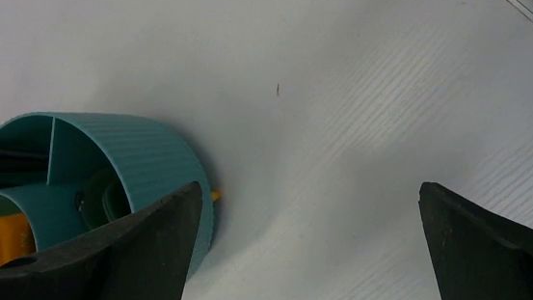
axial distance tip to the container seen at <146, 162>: 58mm
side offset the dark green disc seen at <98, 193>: left 133mm
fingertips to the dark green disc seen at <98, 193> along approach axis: 50mm
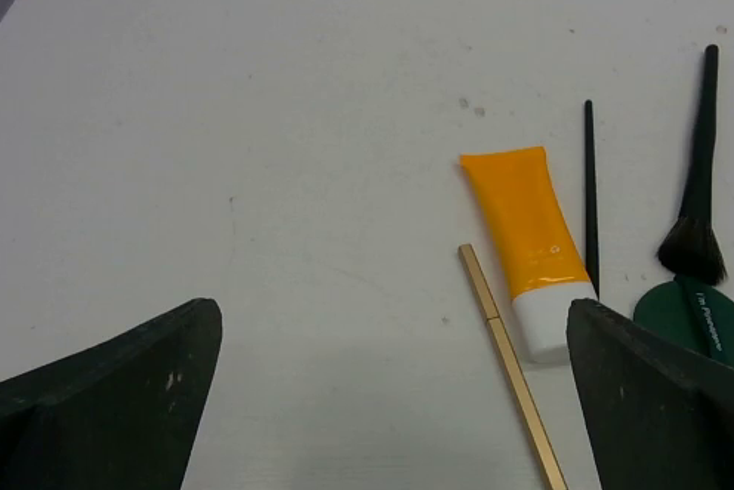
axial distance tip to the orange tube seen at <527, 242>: 84mm
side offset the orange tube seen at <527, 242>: right 57mm
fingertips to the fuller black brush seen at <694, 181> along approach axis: 126mm
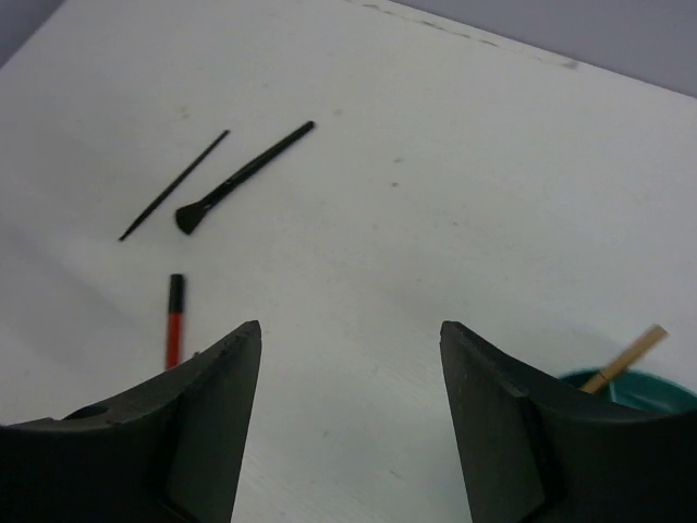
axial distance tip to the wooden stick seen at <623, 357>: 33mm
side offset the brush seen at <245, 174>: left 107mm
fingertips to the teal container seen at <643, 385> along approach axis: 30mm
